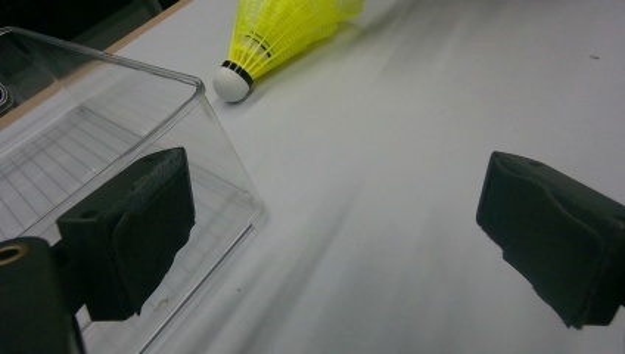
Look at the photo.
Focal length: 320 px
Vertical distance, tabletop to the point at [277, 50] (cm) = 2
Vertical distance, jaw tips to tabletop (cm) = 5
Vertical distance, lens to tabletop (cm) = 14
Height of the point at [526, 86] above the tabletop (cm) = 0
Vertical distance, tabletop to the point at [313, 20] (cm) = 3
